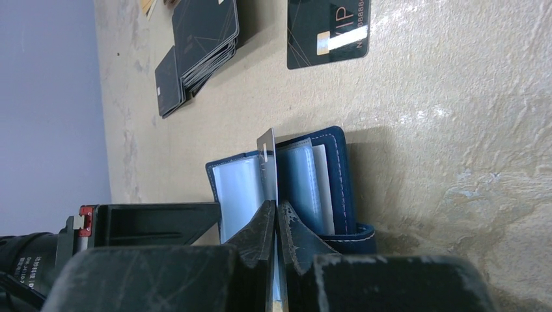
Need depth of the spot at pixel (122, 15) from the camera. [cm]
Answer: 43.1 centimetres
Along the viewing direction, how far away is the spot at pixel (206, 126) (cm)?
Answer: 25.3 centimetres
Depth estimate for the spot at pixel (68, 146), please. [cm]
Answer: 62.7 centimetres
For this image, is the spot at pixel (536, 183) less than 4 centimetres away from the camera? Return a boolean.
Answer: false
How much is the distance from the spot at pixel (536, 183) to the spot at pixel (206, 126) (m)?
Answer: 0.225 metres
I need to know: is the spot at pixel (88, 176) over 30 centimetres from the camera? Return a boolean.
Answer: true
